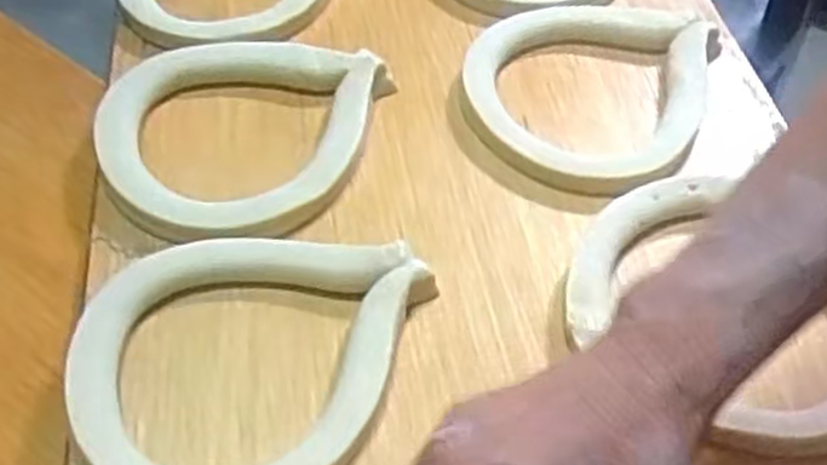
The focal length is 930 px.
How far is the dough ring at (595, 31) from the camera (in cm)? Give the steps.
Edges: (461, 101), (706, 101)
Physical span ≈ 14.8 cm
Span in the image = 706 - 461 = 245 px
Depth = focal length * physical span / span in the image = 930 * 14.8 / 245 = 56.2 cm
